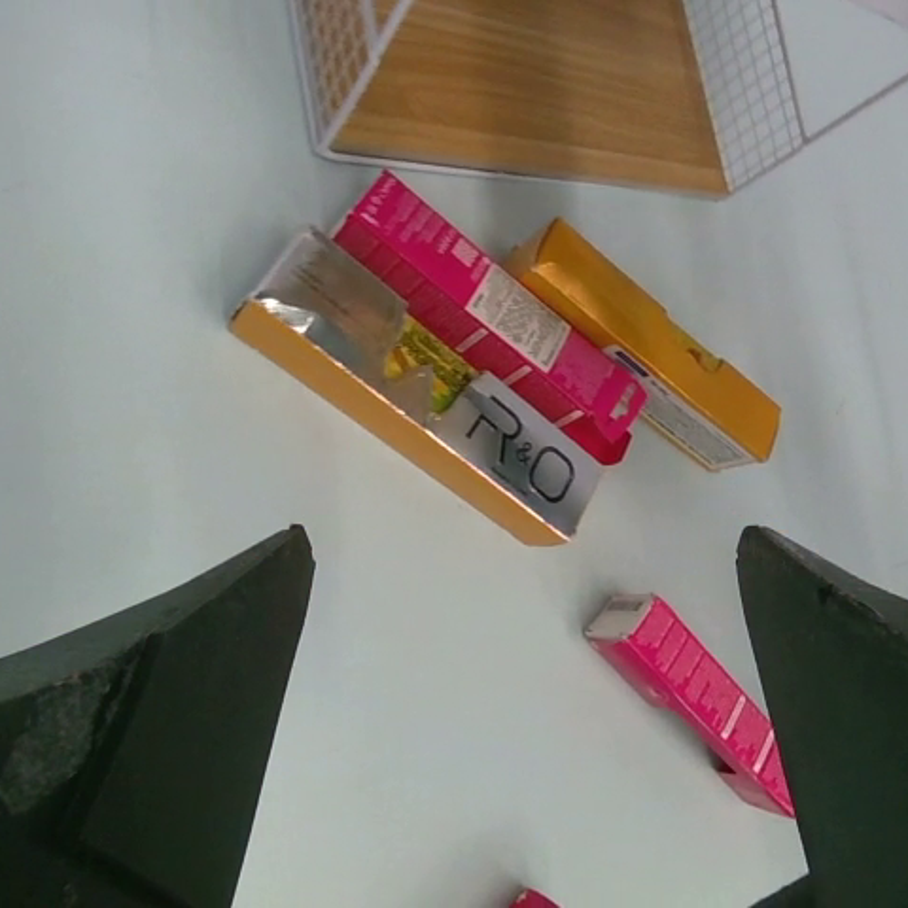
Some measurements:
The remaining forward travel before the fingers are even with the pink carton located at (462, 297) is 21.0 cm.
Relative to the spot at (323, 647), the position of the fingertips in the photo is higher.
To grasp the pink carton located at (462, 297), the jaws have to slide left.
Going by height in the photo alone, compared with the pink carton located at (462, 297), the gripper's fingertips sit lower.
